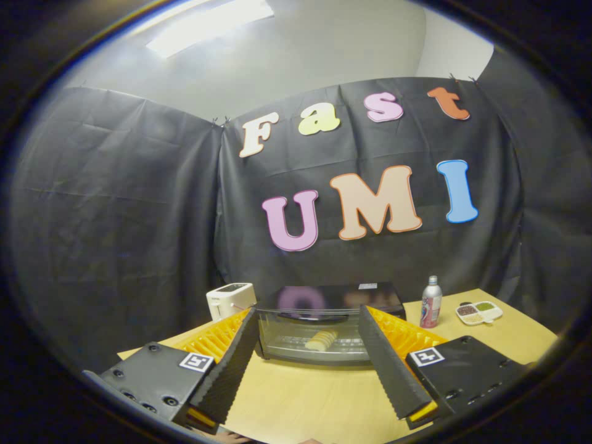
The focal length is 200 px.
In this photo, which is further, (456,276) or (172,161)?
(172,161)

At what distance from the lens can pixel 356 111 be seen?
33.77 inches

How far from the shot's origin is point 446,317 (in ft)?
1.509

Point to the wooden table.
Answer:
[311,400]

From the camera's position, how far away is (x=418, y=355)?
0.056 metres

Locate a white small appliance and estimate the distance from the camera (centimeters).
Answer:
(229, 301), 63.2 centimeters

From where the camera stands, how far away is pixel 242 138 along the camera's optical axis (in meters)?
1.162

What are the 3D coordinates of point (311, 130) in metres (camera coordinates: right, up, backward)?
(0.071, 0.551, -0.958)

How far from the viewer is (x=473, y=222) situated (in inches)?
23.99

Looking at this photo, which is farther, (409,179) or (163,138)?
(163,138)

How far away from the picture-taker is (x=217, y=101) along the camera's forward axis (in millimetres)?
1231

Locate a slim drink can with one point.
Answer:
(430, 302)

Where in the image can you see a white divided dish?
[478, 312]

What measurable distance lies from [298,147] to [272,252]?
2.073ft

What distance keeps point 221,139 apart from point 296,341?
1.399 meters

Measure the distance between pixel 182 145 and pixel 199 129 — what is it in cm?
20.7

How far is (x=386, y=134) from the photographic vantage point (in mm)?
791

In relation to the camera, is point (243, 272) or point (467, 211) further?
point (243, 272)

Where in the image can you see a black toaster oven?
(328, 330)

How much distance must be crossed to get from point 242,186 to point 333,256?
2.190 feet

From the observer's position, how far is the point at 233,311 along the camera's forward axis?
616 millimetres

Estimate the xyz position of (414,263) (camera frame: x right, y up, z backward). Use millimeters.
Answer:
(490, -192, -718)
